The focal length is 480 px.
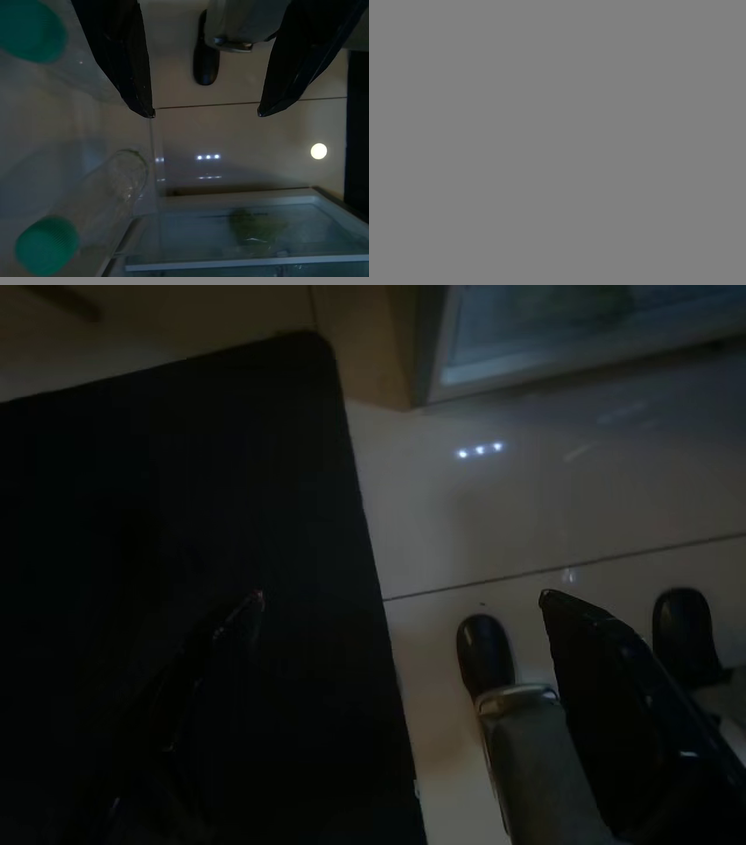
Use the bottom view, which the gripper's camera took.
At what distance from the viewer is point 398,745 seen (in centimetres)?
61.1

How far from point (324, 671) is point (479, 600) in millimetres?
221

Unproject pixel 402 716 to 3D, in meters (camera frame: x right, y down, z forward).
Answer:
(0.033, 0.197, 0.611)

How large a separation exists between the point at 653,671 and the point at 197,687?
74 millimetres

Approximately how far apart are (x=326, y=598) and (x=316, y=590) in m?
0.018

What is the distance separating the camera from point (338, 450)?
63.0 cm

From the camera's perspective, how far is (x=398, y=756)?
0.610 meters

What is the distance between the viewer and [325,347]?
2.092ft

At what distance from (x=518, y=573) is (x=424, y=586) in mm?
122

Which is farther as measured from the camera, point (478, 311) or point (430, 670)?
point (430, 670)

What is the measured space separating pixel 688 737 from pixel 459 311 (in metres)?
0.417

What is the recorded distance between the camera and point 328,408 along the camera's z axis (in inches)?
24.95

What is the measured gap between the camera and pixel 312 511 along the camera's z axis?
630 mm

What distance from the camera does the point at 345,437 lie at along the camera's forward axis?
0.630 m

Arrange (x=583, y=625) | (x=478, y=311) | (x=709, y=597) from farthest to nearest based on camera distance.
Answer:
(x=709, y=597)
(x=478, y=311)
(x=583, y=625)

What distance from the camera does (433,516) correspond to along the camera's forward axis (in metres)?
0.618

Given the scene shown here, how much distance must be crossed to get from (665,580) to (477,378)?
0.342m

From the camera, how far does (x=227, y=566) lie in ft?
2.071

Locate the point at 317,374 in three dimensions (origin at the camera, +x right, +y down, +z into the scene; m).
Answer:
(-0.080, -0.254, 0.637)

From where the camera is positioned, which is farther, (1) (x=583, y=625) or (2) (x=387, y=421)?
(2) (x=387, y=421)

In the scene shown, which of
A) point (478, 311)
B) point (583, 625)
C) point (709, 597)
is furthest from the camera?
point (709, 597)

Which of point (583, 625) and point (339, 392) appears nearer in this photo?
point (583, 625)

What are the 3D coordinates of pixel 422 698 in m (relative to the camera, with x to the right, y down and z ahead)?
(0.058, 0.174, 0.611)
